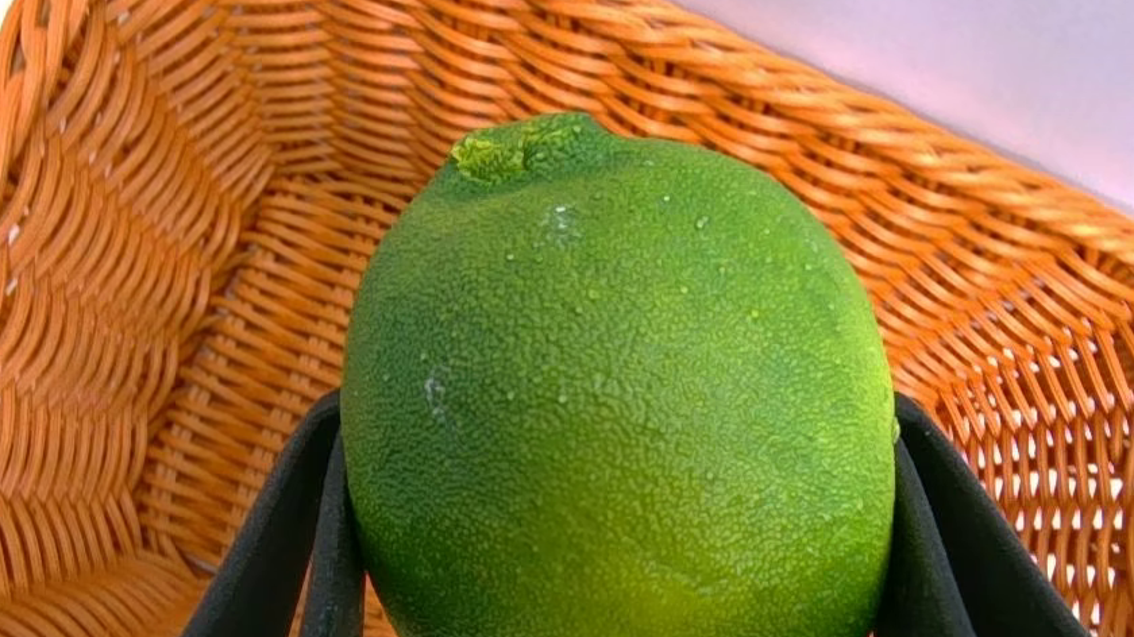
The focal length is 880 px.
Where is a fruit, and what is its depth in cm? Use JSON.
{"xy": [620, 382], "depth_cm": 8.4}
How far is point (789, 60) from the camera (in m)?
0.207
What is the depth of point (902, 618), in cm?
9.8
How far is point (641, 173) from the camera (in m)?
0.092
